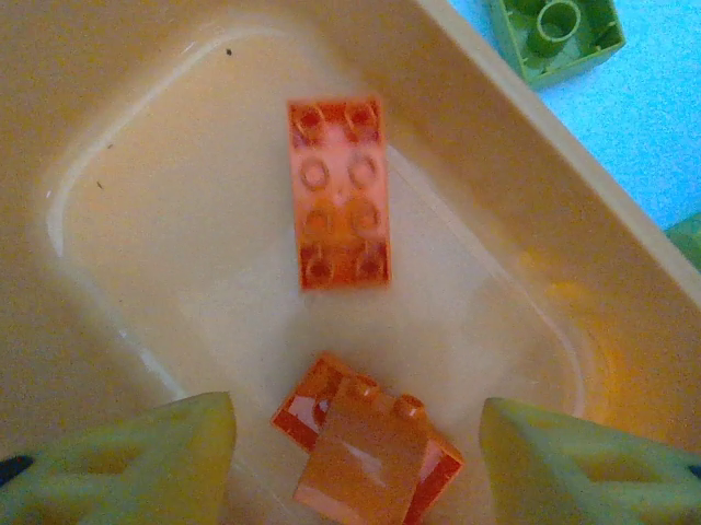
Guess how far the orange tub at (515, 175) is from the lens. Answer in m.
about 0.128 meters
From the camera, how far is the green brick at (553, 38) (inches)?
about 5.8 inches
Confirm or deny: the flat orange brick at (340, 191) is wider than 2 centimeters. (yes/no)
yes
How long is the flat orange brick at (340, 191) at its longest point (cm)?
about 6.1 centimeters
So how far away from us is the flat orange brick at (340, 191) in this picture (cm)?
about 14.0 centimeters
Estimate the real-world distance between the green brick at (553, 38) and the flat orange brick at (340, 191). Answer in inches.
about 3.7 inches
